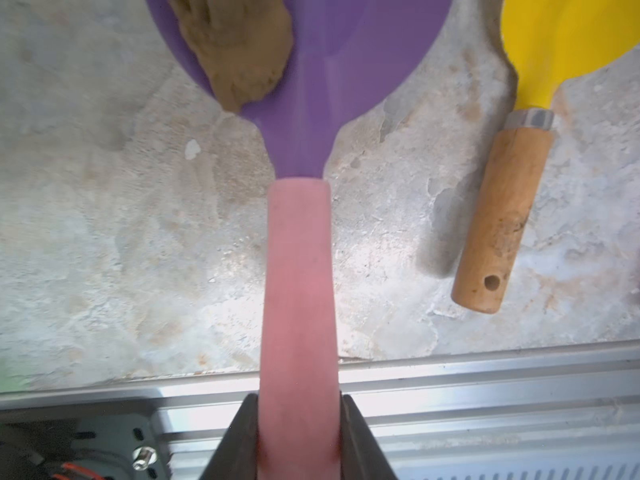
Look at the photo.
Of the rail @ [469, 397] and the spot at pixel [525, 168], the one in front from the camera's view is the spot at pixel [525, 168].
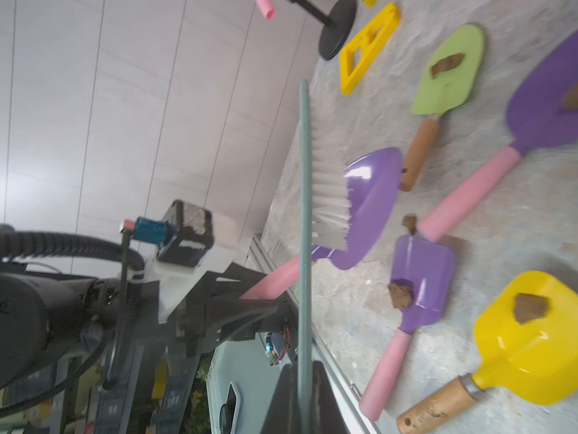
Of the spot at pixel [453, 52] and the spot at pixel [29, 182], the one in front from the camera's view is the spot at pixel [453, 52].
